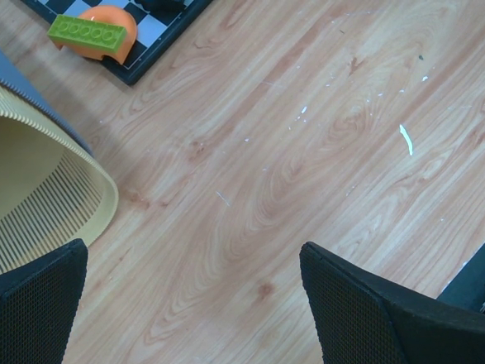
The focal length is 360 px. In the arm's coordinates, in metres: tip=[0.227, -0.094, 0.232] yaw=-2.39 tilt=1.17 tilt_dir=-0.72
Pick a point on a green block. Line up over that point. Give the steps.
Green block: at (74, 31)
Going straight down, the gripper lands at: (246, 283)
Error right in the picture ≈ -0.192 m
Error up in the picture ≈ 0.292 m
Picture right, in the arm's axes = (cos(yaw), sin(yaw)) = (cos(-2.39), sin(-2.39)) = (-0.731, -0.683)
Picture up, in the arm's axes = (-sin(yaw), cos(yaw)) = (0.683, -0.731)
Move = error right * picture right + error up * picture up = -0.192 * (-0.731, -0.683) + 0.292 * (0.683, -0.731) = (0.340, -0.082) m
Goal = tip + move = (0.227, -0.094) + (0.340, -0.082) = (0.567, -0.176) m
Length of the move = sqrt(0.340^2 + (-0.082)^2) = 0.350 m
Already lined up (within 0.02 m)? 0.350 >= 0.02, so no
